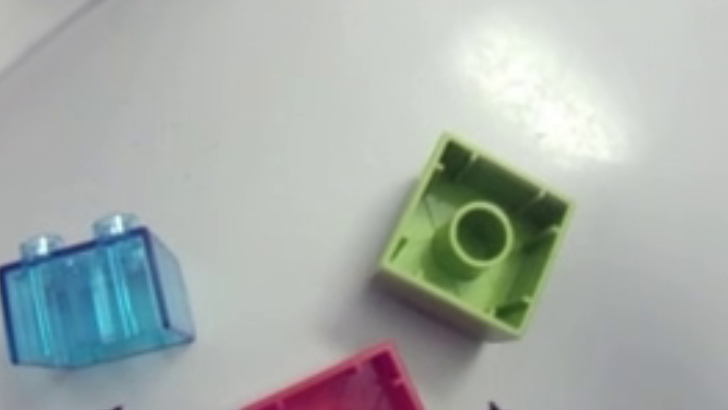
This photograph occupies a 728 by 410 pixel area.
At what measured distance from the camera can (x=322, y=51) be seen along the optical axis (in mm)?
154

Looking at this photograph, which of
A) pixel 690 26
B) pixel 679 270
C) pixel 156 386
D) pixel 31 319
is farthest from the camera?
pixel 690 26

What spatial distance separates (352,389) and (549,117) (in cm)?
8.6

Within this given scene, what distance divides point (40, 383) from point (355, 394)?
2.88 inches

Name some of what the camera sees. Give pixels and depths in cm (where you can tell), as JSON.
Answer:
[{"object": "lime green brick", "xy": [477, 231], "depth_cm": 12.9}, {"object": "clear blue brick", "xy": [101, 295]}]

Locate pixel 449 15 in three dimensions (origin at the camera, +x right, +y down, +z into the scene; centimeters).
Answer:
(2.3, -5.1, 16.1)

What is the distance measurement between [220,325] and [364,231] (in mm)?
39

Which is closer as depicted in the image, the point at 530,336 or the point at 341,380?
the point at 341,380

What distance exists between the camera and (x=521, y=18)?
164 mm

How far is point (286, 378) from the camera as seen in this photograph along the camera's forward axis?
0.13m

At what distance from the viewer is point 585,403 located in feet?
0.46

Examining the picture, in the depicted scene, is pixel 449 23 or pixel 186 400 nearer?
pixel 186 400

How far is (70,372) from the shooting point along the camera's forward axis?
0.13 m

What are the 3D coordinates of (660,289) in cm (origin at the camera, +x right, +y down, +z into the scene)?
(7.7, 2.0, 14.8)

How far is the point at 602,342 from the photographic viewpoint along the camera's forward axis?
143 millimetres

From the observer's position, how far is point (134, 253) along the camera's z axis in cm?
10.7

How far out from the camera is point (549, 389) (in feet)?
0.46

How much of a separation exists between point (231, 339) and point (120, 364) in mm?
26
